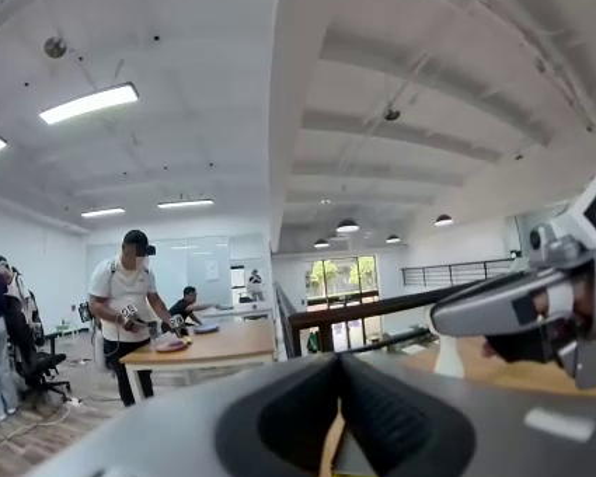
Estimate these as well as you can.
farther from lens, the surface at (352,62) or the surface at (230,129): The surface at (230,129).
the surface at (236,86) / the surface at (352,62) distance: 1.53 m.
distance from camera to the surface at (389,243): 6.70 m.
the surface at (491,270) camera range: 4.57 m.
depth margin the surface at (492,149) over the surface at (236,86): 1.20 m.
